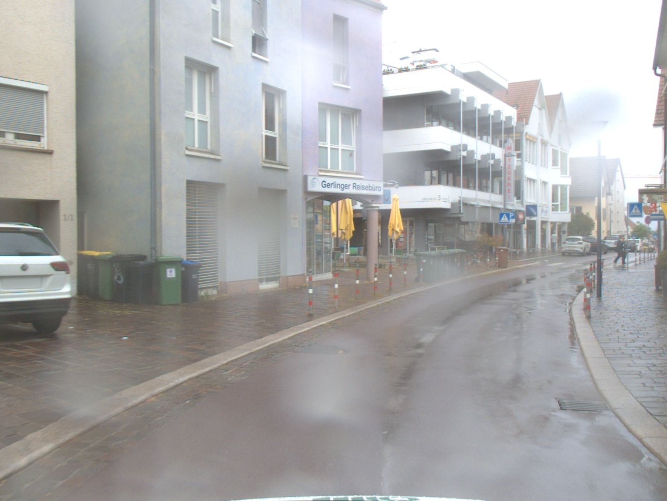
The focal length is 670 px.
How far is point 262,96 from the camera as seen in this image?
19114mm

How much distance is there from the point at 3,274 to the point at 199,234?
8051mm

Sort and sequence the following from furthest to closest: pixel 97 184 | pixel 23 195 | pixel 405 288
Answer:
1. pixel 405 288
2. pixel 97 184
3. pixel 23 195

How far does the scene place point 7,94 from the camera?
1509cm

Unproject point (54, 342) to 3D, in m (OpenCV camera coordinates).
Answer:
(-3.91, 1.23, 9.43)

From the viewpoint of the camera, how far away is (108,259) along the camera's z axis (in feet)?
51.7

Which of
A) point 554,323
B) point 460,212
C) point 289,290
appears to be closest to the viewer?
point 554,323

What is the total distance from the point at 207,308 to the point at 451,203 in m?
31.5

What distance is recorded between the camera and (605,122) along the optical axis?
788 inches

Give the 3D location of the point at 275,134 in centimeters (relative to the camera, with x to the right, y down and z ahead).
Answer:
(-174, -330, 2013)

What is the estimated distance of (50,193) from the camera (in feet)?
51.7

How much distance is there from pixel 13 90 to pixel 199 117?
432 centimetres

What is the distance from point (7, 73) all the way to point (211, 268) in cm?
641

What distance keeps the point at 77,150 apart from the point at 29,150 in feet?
3.92

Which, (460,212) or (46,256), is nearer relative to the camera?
(46,256)

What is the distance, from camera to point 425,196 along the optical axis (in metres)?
43.0

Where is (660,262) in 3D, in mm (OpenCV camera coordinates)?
(9620, 338, 19813)

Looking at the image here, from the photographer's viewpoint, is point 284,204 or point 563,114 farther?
point 563,114

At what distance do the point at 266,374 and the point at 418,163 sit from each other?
125ft

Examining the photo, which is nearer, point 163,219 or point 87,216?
point 163,219

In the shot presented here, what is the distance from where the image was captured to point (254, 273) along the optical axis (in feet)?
61.4

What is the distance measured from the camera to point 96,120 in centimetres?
1717

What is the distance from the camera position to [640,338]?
11030 mm
